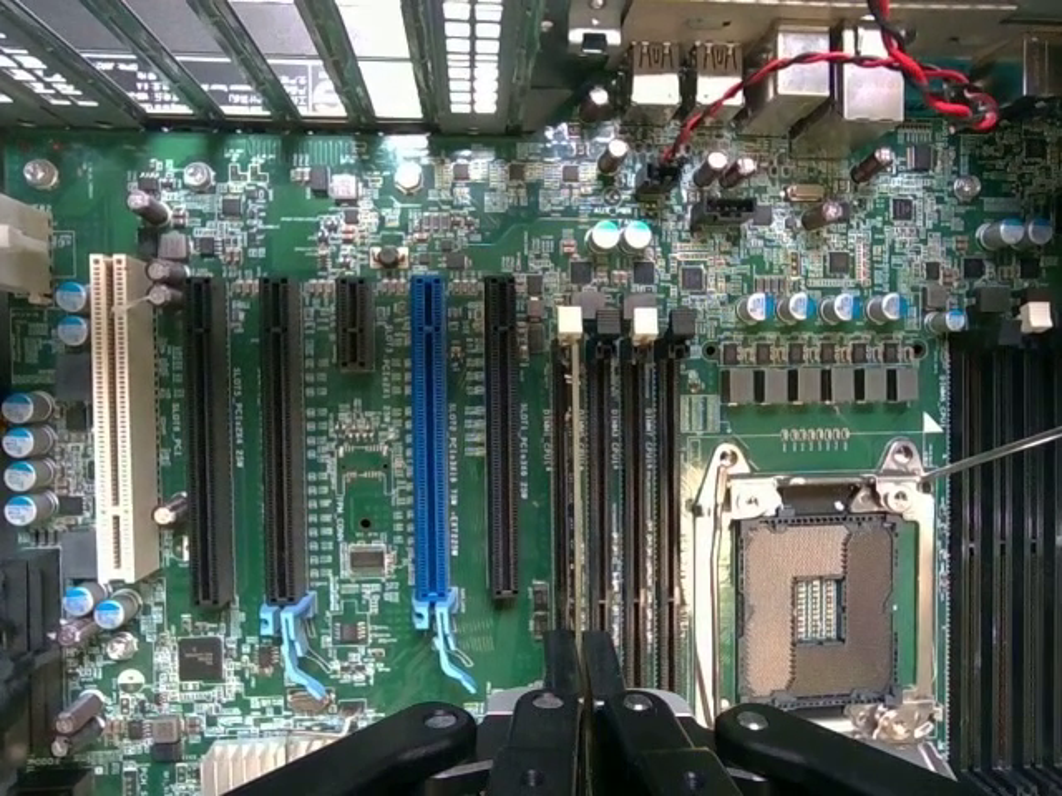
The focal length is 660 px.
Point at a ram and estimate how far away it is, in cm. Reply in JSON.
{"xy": [576, 496], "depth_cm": 19.2}
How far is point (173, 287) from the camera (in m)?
0.179
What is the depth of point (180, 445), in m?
0.184
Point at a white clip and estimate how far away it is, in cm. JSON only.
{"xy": [573, 320], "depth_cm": 17.5}
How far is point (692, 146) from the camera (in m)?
0.195
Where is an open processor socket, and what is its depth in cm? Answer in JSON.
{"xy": [823, 589], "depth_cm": 20.0}
